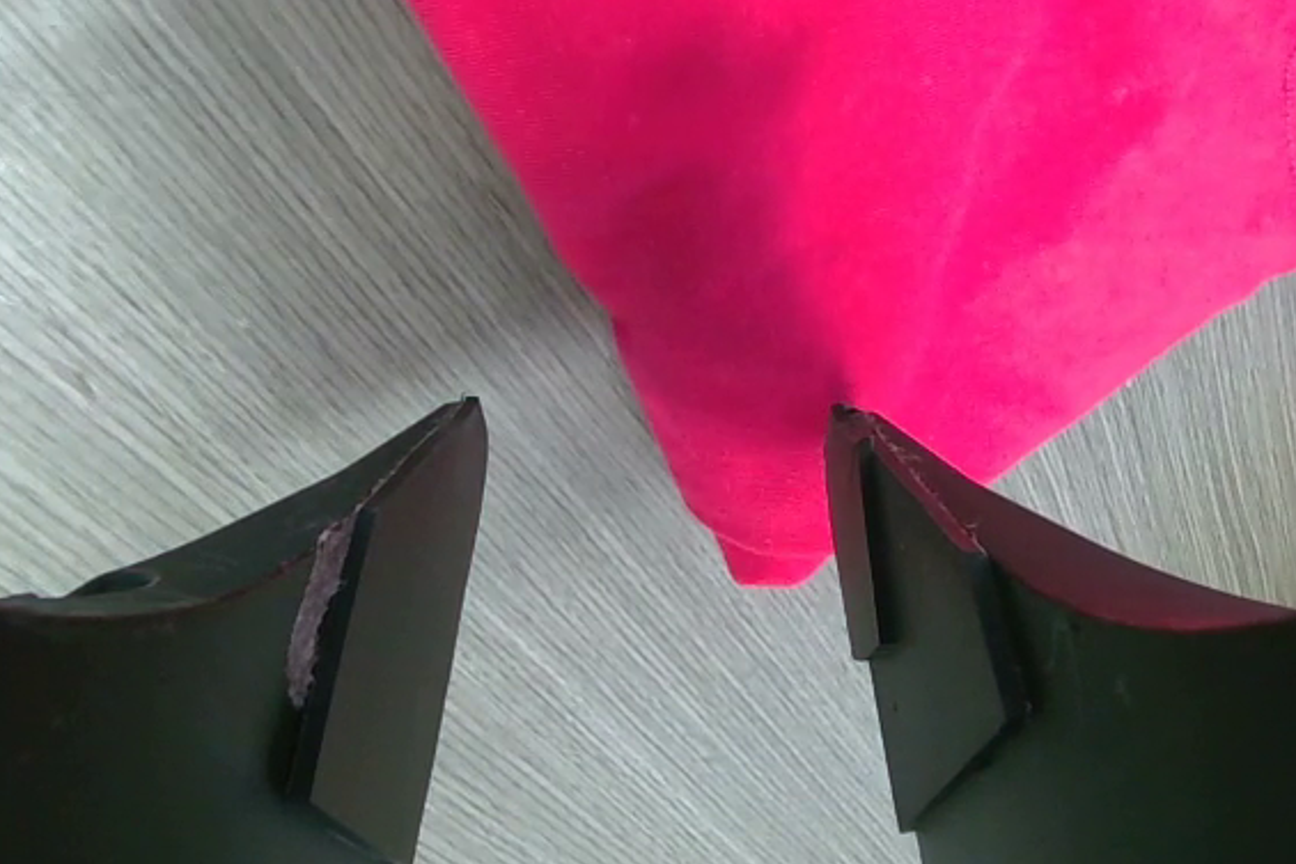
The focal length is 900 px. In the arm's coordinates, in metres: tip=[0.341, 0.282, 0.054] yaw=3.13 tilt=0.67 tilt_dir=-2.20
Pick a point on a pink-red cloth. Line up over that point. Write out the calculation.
Pink-red cloth: at (909, 92)
Going straight down, the gripper lands at: (584, 355)
Offset right in the picture ~ 0.048 m
Offset up in the picture ~ 0.053 m
Picture right, in the arm's axes = (cos(yaw), sin(yaw)) = (cos(3.13), sin(3.13)) = (-1.000, 0.012)
Picture up, in the arm's axes = (-sin(yaw), cos(yaw)) = (-0.012, -1.000)
Move = offset right * picture right + offset up * picture up = 0.048 * (-1.000, 0.012) + 0.053 * (-0.012, -1.000) = (-0.049, -0.052) m
Goal = tip + move = (0.341, 0.282) + (-0.049, -0.052) = (0.292, 0.230) m
Length of the move = sqrt((-0.049)**2 + (-0.052)**2) = 0.071 m
Already lined up (within 0.02 m)? 0.071 >= 0.02, so no
